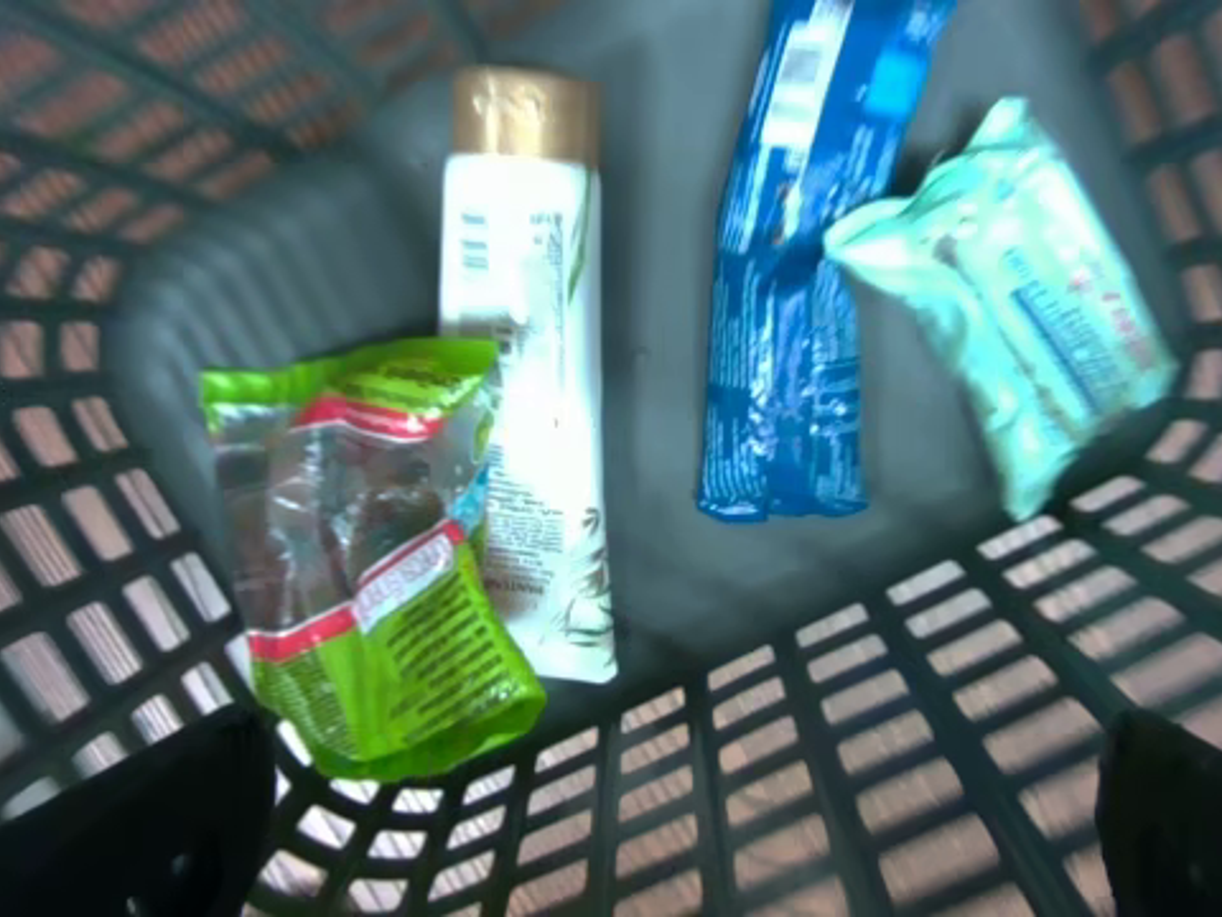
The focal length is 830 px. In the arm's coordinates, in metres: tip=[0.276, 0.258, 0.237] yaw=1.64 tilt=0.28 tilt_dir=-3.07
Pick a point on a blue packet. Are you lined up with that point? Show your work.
Blue packet: pixel (851, 49)
Where the gripper would land: (674, 451)
Offset right in the picture ≈ 0.055 m
Offset up in the picture ≈ 0.132 m
Picture right, in the arm's axes = (cos(yaw), sin(yaw)) = (cos(1.64), sin(1.64)) = (-0.069, 0.998)
Picture up, in the arm's axes = (-sin(yaw), cos(yaw)) = (-0.998, -0.069)
Move = offset right × picture right + offset up × picture up = 0.055 × (-0.069, 0.998) + 0.132 × (-0.998, -0.069) = (-0.136, 0.046) m
New position = tip + move = (0.276, 0.258) + (-0.136, 0.046) = (0.140, 0.304) m
Distance to move = √((-0.136)² + 0.046²) = 0.144 m
Lined up (within 0.02 m)? 0.144 ≥ 0.02, so no
